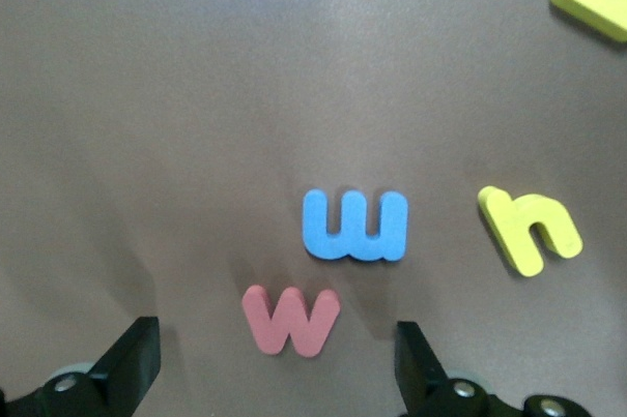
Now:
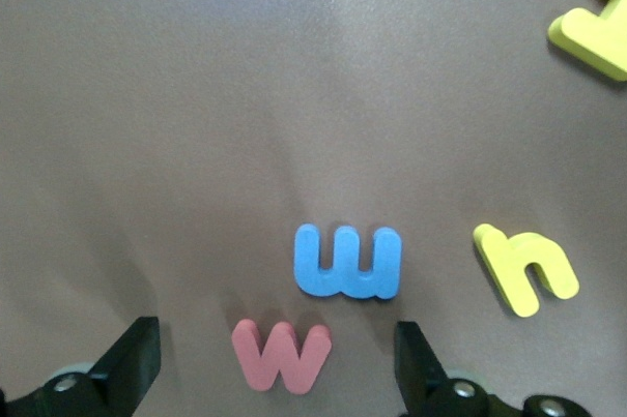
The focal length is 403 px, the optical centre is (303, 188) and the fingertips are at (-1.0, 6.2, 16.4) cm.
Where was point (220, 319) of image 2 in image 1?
[229, 284]
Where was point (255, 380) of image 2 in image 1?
[266, 343]
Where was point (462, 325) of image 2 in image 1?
[468, 287]
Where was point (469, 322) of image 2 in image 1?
[475, 284]
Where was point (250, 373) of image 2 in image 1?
[260, 337]
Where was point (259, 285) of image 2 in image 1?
[268, 250]
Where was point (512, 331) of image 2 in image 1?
[516, 292]
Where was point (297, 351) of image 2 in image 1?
[307, 315]
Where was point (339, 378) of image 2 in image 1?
[347, 341]
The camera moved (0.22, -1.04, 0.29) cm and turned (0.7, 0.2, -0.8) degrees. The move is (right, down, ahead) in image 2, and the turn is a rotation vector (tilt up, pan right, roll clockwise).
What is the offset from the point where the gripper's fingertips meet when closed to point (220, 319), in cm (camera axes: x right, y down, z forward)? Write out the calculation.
Same point in image 1: (229, 284)
Lens distortion: small
Corrected for the turn = (229, 284) rotated by (-0.7, -0.2, 0.8) degrees = (226, 288)
Parallax in y = 288 - 319 = -31 px
Pixels from centre = 288 - 188 = 100 px
Depth = (focal length · move down - pixels from centre · move ahead) / parallax = (403 · (-1.04) - 100 · 0.29) / (-31) = (-419.12 - 29) / (-31) = -448.12 / (-31) = 14.5 cm
Right of the camera = (x - centre x) · depth / focal length = (220 - 303) · 14.5 / 403 = -3.0 cm
Down from the camera = (y - centre y) · depth / focal length = (319 - 188) · 14.5 / 403 = 4.7 cm
Offset = (right, down, depth) - fingertips = (-3.0, 4.7, 14.5) - (-1.0, 6.2, 16.4) = (-2.0, -1.5, -1.9) cm
Between the fingers? maybe
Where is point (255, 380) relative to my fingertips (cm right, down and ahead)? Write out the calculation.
Same point in image 1: (266, 343)
Lens distortion: small
Corrected for the turn = (266, 343) rotated by (-0.7, -0.2, 0.8) degrees = (262, 348)
Parallax in y = 348 - 380 = -32 px
Pixels from centre = 348 - 188 = 160 px
Depth = (focal length · move down - pixels from centre · move ahead) / parallax = (403 · (-1.04) - 160 · 0.29) / (-32) = (-419.12 - 46.4) / (-32) = -465.52 / (-32) = 14.5 cm
Right of the camera = (x - centre x) · depth / focal length = (255 - 303) · 14.5 / 403 = -1.7 cm
Down from the camera = (y - centre y) · depth / focal length = (380 - 188) · 14.5 / 403 = 6.9 cm
Offset = (right, down, depth) - fingertips = (-1.7, 6.9, 14.5) - (-1.0, 6.2, 16.4) = (-0.7, 0.7, -1.9) cm
Between the fingers? yes
